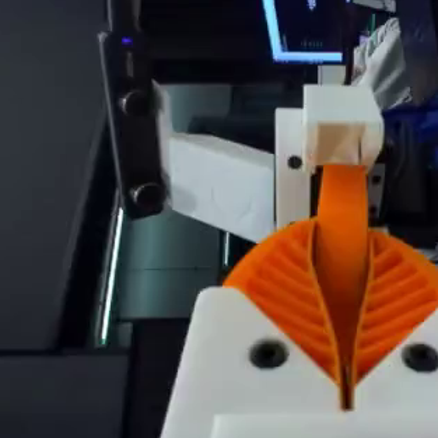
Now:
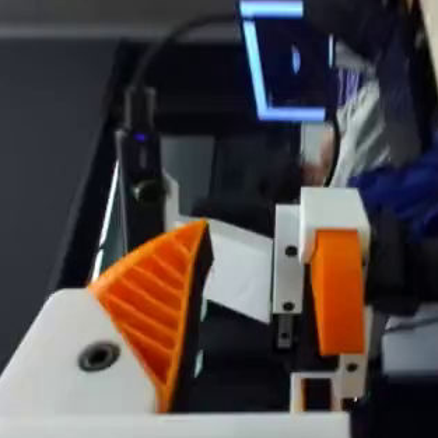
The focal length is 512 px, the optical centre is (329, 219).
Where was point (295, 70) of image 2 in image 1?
[311, 7]
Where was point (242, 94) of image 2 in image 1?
[257, 39]
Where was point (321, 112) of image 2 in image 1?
[338, 55]
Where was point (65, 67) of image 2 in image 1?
[75, 14]
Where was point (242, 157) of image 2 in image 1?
[259, 105]
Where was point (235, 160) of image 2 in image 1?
[252, 108]
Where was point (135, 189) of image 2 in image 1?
[121, 100]
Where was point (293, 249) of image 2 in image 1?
[296, 160]
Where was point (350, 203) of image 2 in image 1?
[360, 99]
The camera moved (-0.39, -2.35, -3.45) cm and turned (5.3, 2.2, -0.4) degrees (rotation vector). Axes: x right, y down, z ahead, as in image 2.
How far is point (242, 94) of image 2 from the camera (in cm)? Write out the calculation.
Match in image 1: (257, 39)
Lens distortion: small
Corrected for the turn = (257, 39) rotated by (-5.3, -2.2, 0.4) degrees = (240, 89)
Shift in y = 89 − 94 = -5 px, too small to triangulate
Estimated depth ≈ 318.7 cm
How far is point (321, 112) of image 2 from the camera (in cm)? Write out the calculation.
Match in image 1: (338, 55)
Lens distortion: small
Corrected for the turn = (338, 55) rotated by (-5.3, -2.2, 0.4) degrees = (319, 106)
Shift in y = 106 − 112 = -6 px, too small to triangulate
Estimated depth ≈ 218.3 cm
